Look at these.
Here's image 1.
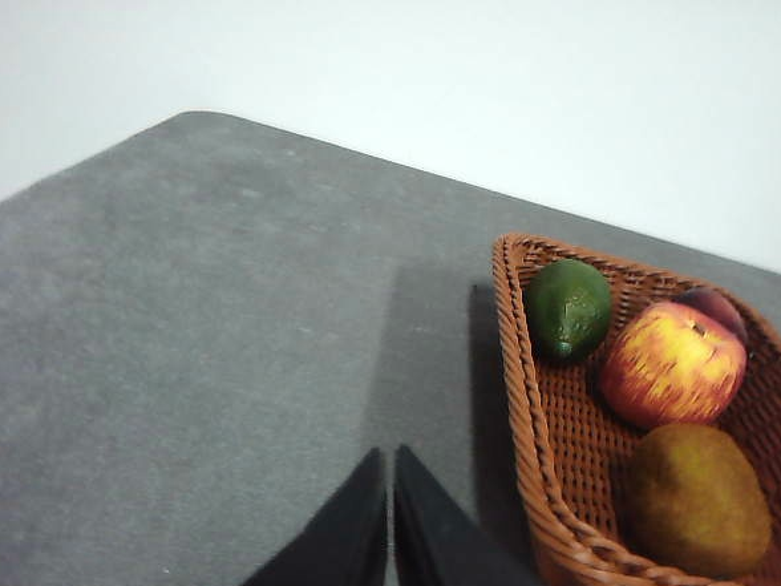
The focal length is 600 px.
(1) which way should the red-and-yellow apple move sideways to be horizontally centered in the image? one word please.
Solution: left
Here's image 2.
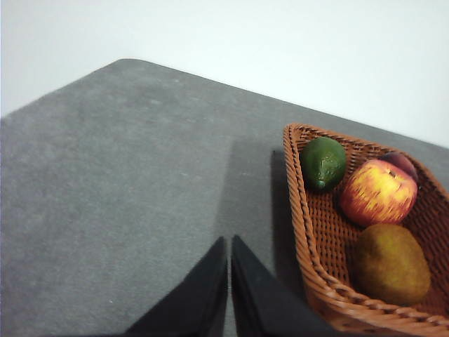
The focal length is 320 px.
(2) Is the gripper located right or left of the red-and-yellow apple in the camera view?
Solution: left
